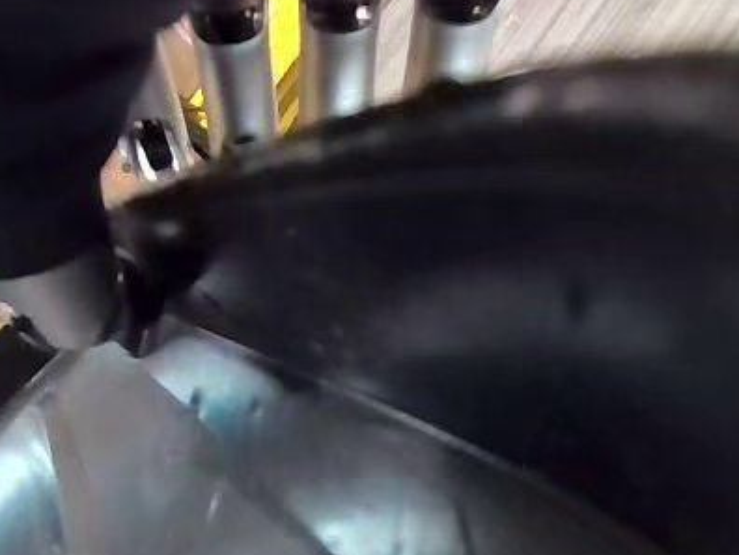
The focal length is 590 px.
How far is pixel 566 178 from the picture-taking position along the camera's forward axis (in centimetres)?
7.0

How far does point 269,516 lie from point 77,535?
3.0 centimetres

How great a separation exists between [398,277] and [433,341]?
0.011 metres

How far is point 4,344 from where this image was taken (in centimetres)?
10.2

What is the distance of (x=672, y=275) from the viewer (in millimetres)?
71

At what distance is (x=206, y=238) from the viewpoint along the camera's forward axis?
0.273 ft

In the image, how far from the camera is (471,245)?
7.3 cm

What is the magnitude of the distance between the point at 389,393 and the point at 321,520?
0.85 inches

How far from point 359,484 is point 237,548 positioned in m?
0.019

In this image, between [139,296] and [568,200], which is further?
[139,296]

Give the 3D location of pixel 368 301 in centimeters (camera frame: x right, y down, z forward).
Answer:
(0.0, 0.3, 8.2)

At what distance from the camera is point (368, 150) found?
2.85 inches

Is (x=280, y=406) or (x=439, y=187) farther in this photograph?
(x=280, y=406)

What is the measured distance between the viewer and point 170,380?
0.322 feet

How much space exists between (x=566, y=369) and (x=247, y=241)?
1.74 inches

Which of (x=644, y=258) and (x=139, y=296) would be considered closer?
(x=644, y=258)

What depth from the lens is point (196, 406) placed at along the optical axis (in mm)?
94

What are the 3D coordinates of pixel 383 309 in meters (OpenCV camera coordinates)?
(0.002, 0.004, 0.082)

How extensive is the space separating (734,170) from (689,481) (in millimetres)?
37

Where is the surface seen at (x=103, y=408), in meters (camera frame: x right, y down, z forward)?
(-0.047, 0.023, 0.096)

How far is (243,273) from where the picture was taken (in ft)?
0.281
